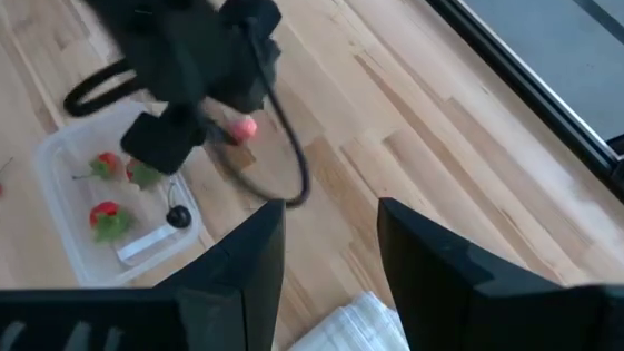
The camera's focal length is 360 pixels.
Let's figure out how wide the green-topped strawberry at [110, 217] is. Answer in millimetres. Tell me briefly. Close to 42 mm.
